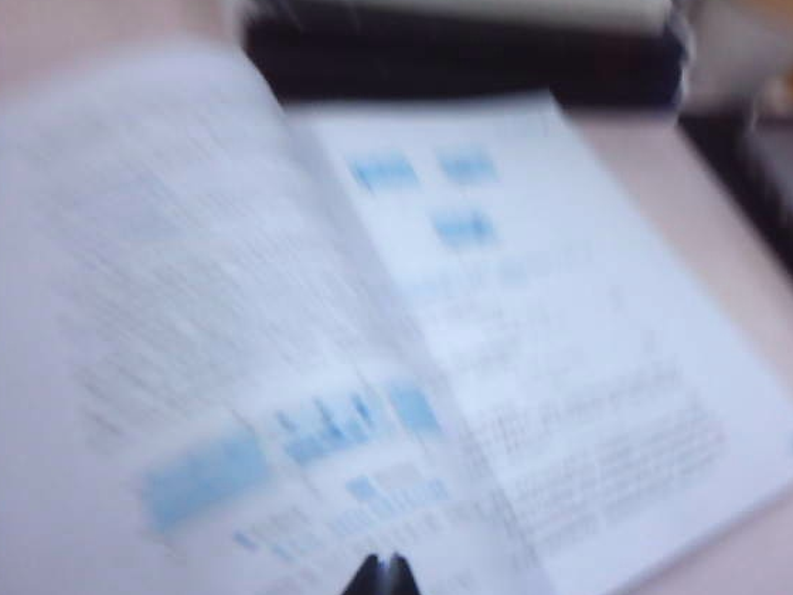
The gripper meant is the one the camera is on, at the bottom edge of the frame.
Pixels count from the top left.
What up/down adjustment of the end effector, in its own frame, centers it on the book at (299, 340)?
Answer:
down by 24 mm
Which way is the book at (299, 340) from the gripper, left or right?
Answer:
left
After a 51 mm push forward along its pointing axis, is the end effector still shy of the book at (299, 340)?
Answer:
yep
